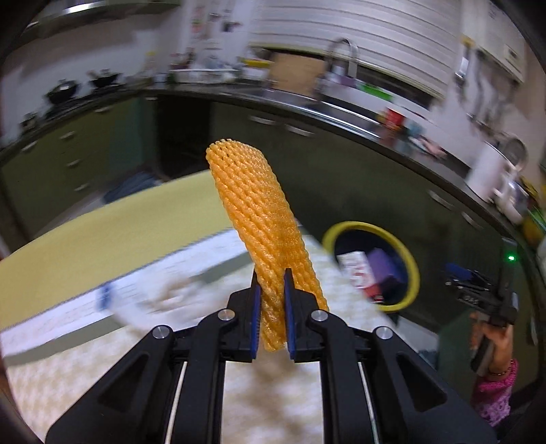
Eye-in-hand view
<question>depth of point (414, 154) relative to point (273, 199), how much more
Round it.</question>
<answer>54 centimetres</answer>
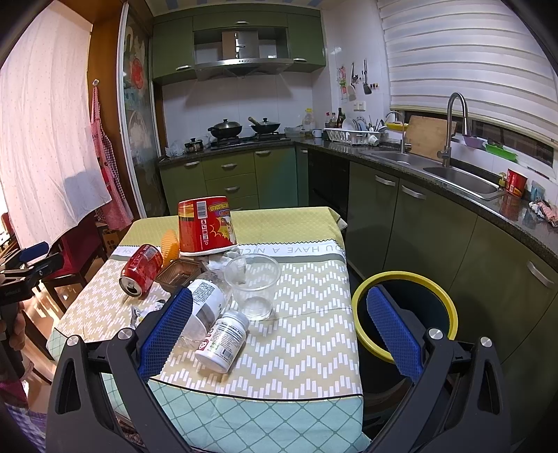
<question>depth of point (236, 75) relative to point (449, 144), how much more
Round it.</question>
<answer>101 centimetres</answer>
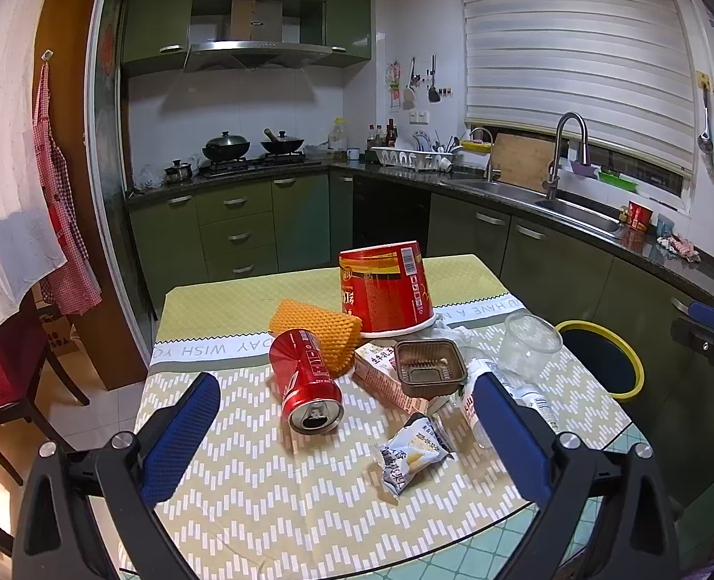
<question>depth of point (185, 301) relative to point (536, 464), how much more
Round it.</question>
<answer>42 centimetres</answer>
